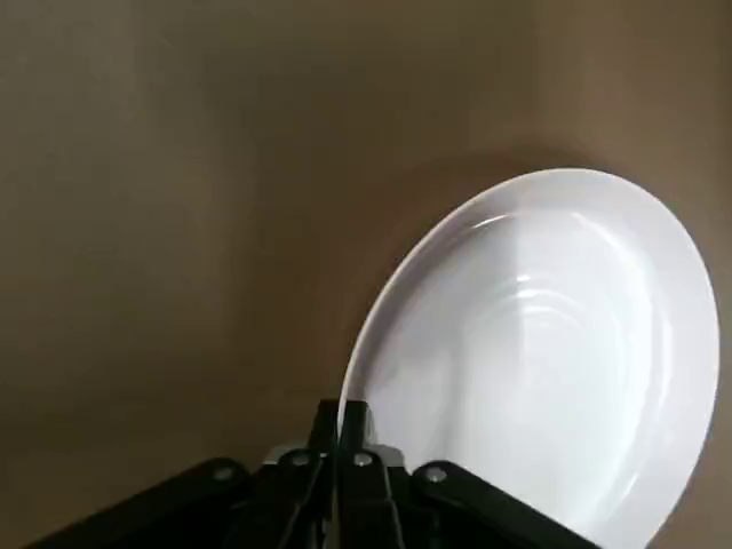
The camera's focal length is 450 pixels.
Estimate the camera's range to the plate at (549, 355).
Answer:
7.6 in
